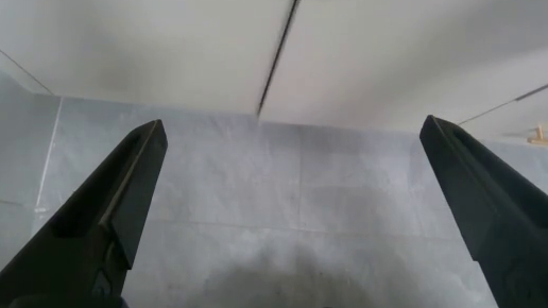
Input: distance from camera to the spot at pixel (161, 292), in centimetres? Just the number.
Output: 72.2
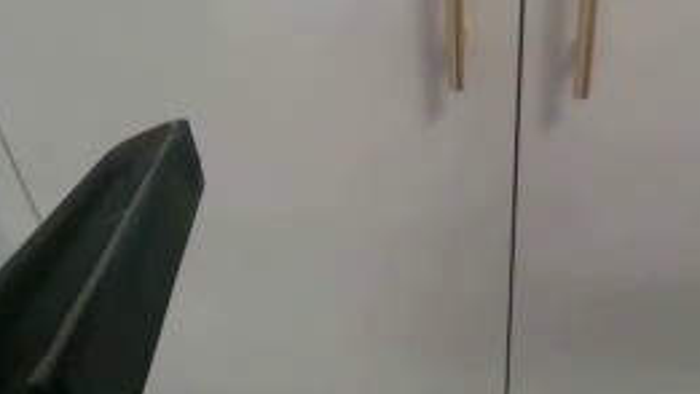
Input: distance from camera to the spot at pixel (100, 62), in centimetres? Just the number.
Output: 64.6
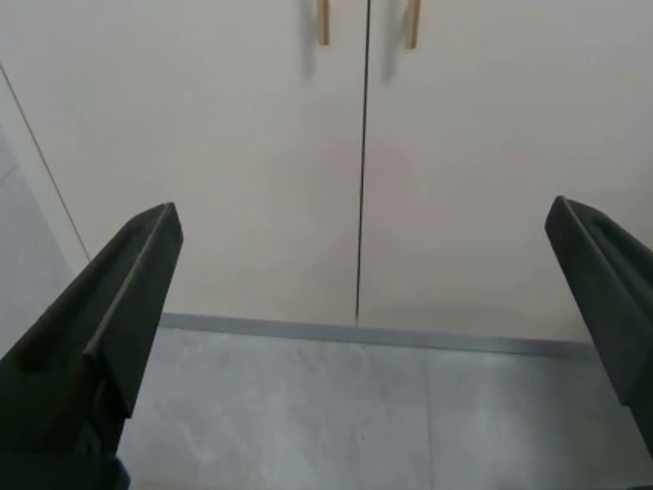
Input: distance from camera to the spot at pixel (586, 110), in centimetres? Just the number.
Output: 50.7
